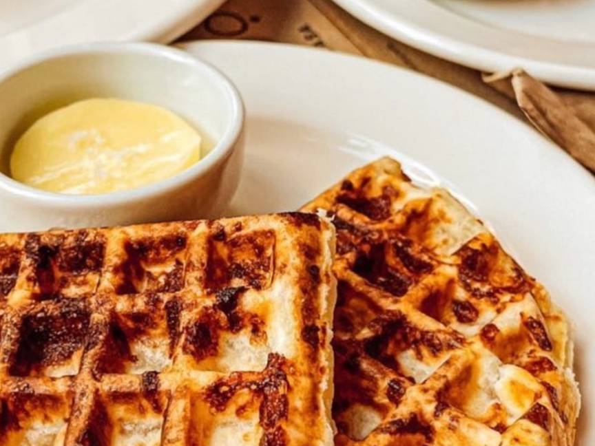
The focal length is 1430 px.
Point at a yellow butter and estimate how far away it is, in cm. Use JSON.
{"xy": [104, 147], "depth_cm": 35.1}
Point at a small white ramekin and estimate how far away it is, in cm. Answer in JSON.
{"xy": [102, 80], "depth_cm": 37.1}
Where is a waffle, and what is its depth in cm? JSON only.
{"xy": [141, 438], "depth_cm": 28.9}
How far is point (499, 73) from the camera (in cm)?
40.0
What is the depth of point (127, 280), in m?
0.310
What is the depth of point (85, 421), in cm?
28.1
